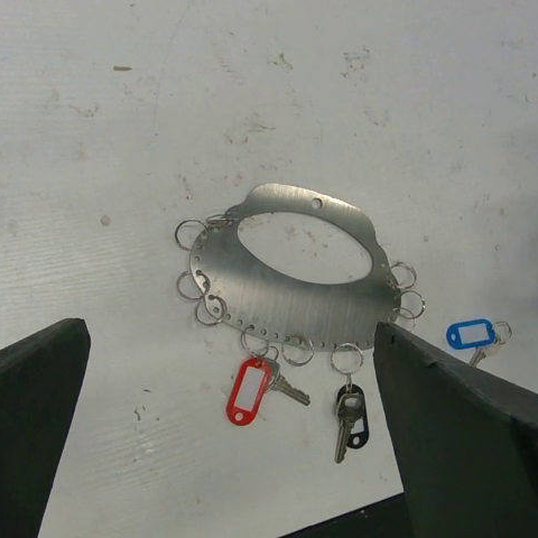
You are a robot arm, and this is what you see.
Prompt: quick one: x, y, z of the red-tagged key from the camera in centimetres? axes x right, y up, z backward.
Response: 0.6, -7.2, -34.5

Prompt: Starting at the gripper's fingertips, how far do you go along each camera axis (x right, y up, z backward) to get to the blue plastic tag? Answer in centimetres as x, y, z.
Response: 19.7, -3.3, -26.3

